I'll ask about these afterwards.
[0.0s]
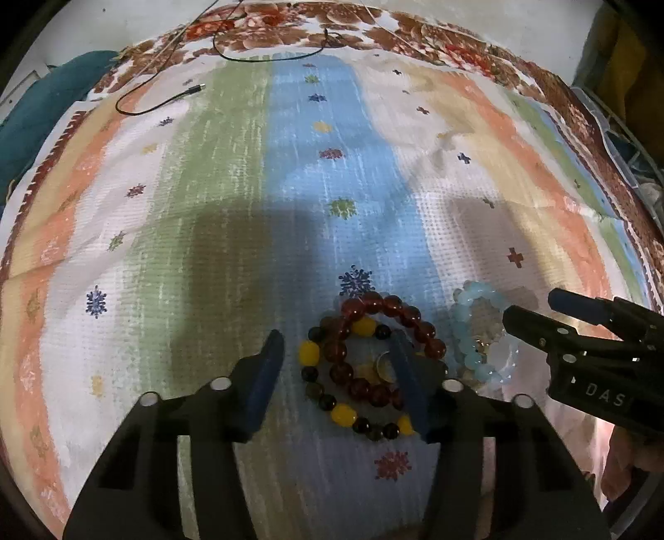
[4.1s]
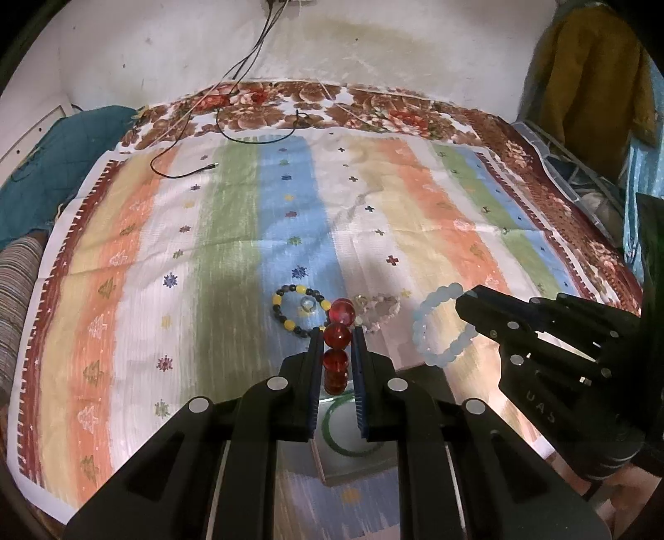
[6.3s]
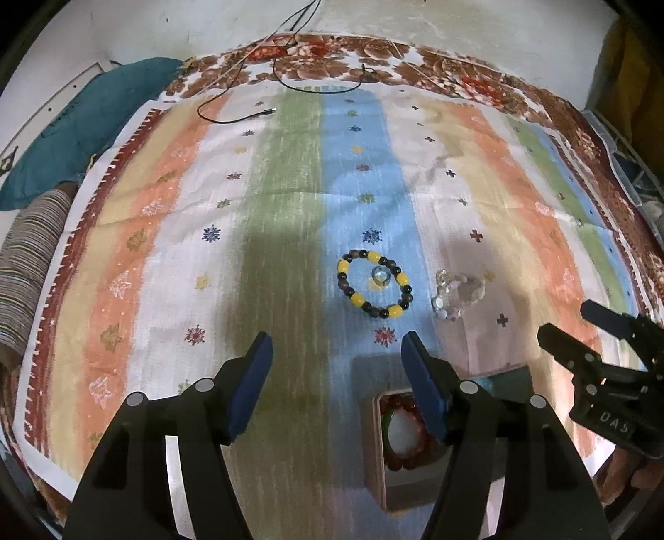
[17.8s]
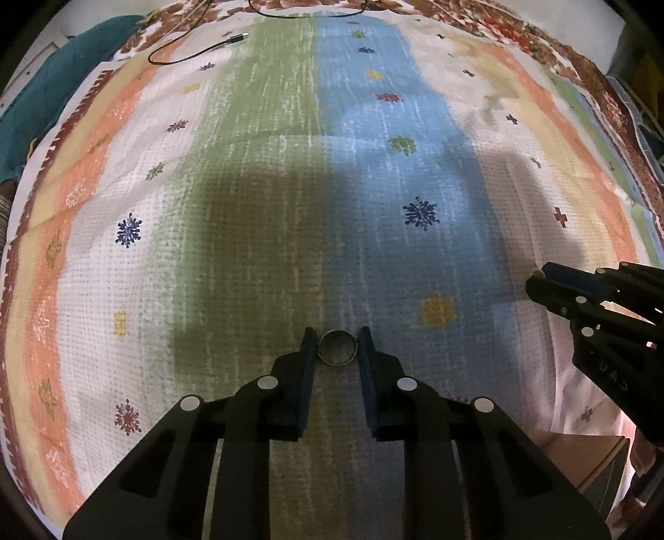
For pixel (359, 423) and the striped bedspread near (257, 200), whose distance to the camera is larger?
the striped bedspread near (257, 200)
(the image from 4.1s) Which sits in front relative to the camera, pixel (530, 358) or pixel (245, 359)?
pixel (530, 358)
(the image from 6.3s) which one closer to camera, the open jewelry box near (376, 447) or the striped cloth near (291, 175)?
the open jewelry box
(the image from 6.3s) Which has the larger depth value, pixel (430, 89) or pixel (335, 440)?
pixel (430, 89)
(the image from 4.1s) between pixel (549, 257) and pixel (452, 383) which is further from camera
pixel (549, 257)
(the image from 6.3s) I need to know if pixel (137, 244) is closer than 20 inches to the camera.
yes
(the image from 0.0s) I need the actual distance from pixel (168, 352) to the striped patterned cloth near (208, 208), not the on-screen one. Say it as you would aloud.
four inches
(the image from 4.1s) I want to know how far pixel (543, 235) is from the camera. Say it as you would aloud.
twenty-one inches
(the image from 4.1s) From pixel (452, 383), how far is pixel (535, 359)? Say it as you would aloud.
nine inches
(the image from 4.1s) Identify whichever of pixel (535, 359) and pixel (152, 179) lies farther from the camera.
pixel (152, 179)
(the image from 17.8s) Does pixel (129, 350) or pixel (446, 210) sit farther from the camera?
pixel (446, 210)
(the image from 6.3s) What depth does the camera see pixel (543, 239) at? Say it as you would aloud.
twelve inches
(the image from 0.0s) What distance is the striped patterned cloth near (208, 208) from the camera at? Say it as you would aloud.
seven inches
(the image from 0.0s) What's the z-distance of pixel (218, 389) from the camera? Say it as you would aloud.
three inches
